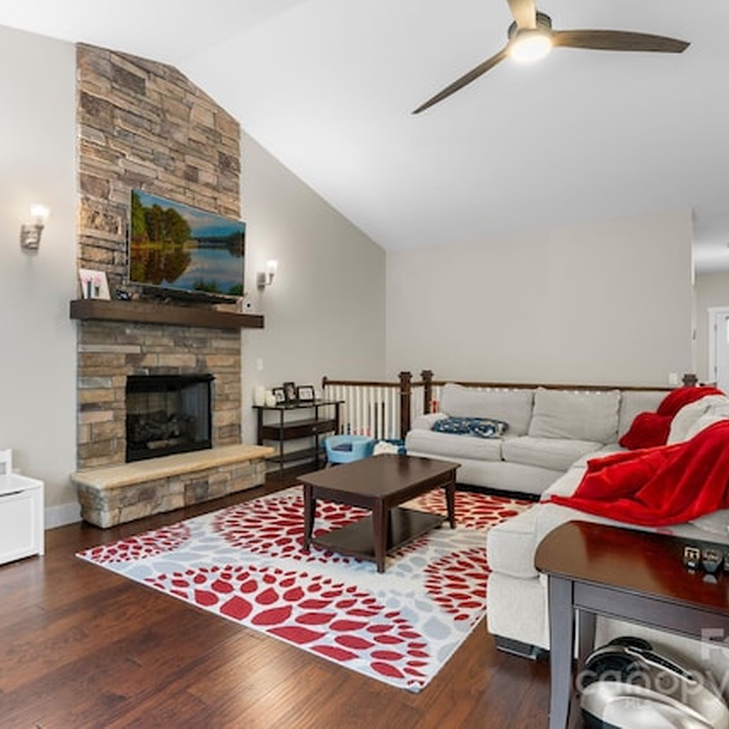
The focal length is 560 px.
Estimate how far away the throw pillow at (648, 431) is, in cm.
399.6
